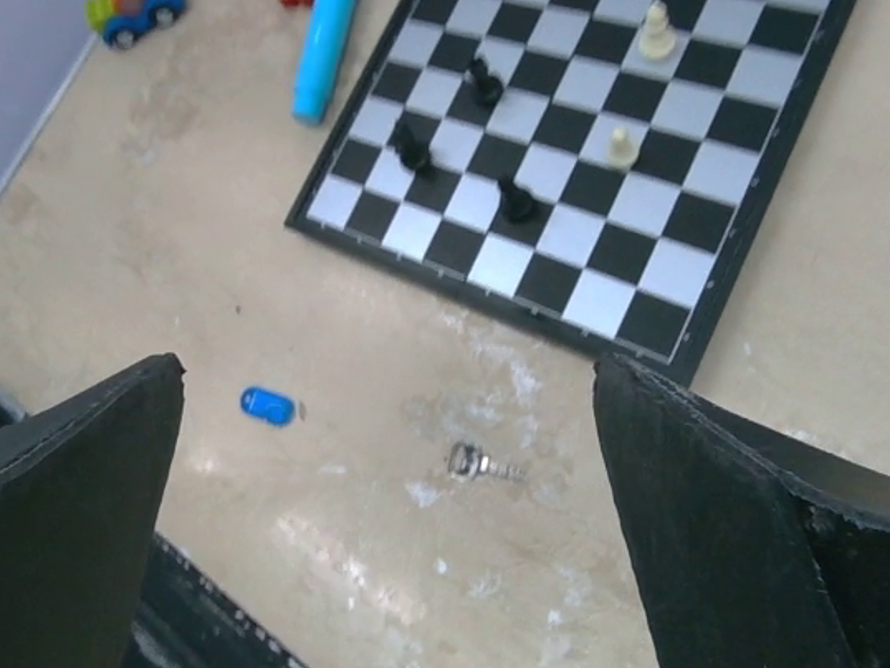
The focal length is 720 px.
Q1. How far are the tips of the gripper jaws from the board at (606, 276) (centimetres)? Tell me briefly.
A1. The fingertips are 34.4 cm from the board.

